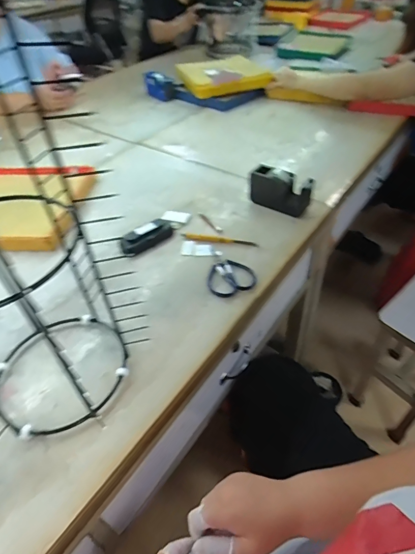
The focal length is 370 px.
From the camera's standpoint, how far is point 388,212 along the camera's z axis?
146.6 centimetres

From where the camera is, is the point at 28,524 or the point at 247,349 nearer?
the point at 28,524

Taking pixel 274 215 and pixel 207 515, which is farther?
pixel 274 215

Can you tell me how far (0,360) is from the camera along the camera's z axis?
0.544 m

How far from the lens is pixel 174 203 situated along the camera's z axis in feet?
2.666

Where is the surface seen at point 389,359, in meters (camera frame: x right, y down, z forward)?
(0.688, 0.309, 1.379)

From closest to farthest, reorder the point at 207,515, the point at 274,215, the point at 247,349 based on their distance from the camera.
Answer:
the point at 207,515 → the point at 247,349 → the point at 274,215

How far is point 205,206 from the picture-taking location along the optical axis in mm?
797

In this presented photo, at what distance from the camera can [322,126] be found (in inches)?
45.60

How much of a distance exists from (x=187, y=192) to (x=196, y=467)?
30.48 inches

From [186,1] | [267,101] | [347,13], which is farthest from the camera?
[347,13]

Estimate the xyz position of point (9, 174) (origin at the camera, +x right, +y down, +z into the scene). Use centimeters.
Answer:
(-49.6, -25.8, 93.1)

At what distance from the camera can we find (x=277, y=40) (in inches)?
61.58

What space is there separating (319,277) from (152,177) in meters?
0.495

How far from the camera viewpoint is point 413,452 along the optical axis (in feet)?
1.381

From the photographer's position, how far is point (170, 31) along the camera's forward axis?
1.731 m

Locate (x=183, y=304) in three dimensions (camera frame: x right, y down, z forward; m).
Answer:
(-0.039, 0.045, 0.606)

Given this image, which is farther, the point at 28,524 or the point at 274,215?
the point at 274,215

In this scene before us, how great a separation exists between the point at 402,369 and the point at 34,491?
1.304m

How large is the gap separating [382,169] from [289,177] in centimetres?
50.2

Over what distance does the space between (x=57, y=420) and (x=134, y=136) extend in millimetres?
964

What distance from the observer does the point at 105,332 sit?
0.573 m

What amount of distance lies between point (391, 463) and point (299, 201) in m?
0.494
